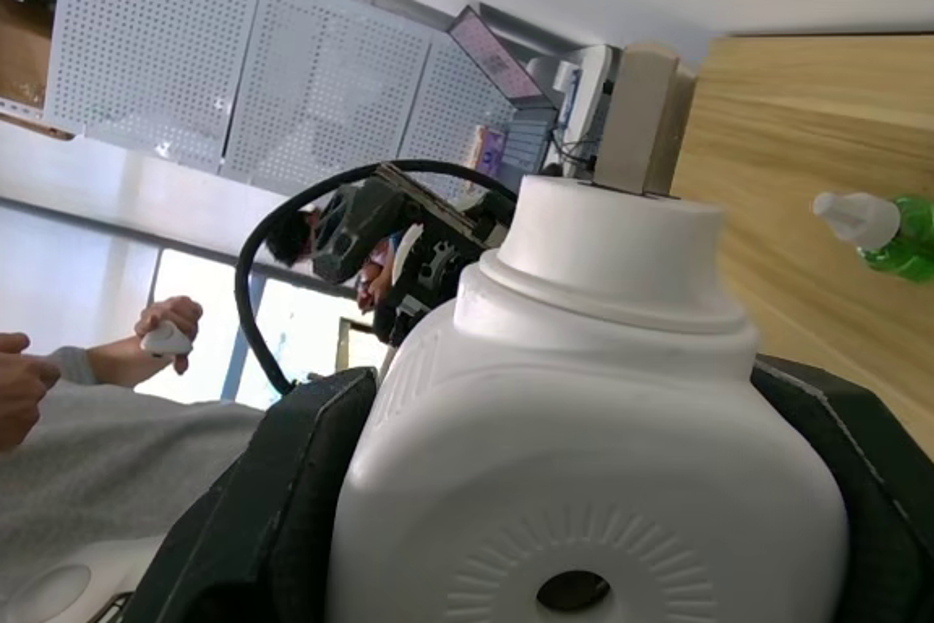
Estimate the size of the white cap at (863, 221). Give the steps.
Actual size ≈ 3.7 cm
Edges: (826, 221), (899, 221)
Size in the image = 899 − 826 = 73 px
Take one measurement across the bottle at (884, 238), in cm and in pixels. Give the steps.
Actual size ≈ 3.9 cm
Edges: (875, 270), (896, 198)
Size in the image = √((896 − 875)² + (270 − 198)²) = 75 px
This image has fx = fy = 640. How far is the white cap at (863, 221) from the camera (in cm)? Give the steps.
Distance from the camera = focal length × actual size / size in the image = 640 × 3.7 / 73 = 32.4 cm
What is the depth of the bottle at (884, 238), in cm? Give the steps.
Distance from the camera = focal length × actual size / size in the image = 640 × 3.9 / 75 = 33.3 cm
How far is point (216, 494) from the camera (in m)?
0.065
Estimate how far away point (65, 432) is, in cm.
68.4
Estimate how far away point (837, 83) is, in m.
0.445
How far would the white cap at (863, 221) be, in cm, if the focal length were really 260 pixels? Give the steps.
Distance from the camera = focal length × actual size / size in the image = 260 × 3.7 / 73 = 13.2 cm
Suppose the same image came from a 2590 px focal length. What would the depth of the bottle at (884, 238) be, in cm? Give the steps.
Distance from the camera = focal length × actual size / size in the image = 2590 × 3.9 / 75 = 134.7 cm
